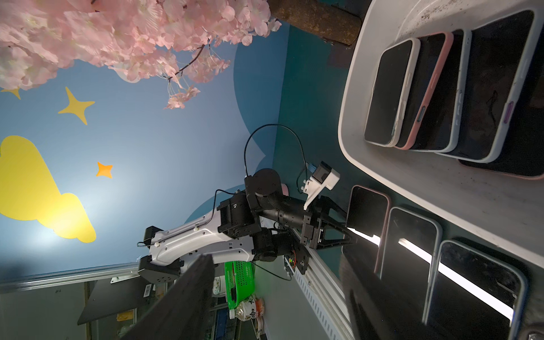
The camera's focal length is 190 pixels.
- how far ahead along the gripper direction is the pink-cased phone near (448, 40)
Measure in cm.
- Roughly 20.7 cm.
- What's the depth to the top phone near (482, 145) in cm?
- Roughly 20.5 cm.
- The gripper should point straight at the top phone near (482, 145). How far must it move in each in-plane direction in cm?
- Right 22.6 cm / up 0.9 cm.
